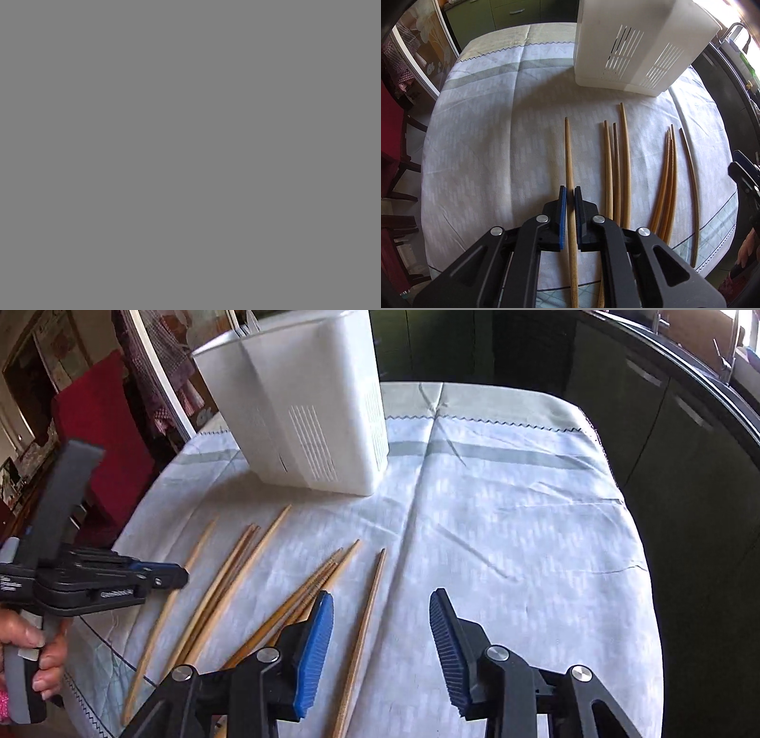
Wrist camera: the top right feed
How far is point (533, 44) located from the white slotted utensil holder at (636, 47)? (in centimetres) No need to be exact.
It comes to 18 centimetres.

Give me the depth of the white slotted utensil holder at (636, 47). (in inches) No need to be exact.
4 inches.

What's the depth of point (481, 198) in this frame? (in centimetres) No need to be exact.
Somewhere near 13 centimetres.

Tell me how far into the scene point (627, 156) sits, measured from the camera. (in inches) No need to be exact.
Estimated at 6 inches.

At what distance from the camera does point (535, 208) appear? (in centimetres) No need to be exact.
Maybe 13 centimetres.

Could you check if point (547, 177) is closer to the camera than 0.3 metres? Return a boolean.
True

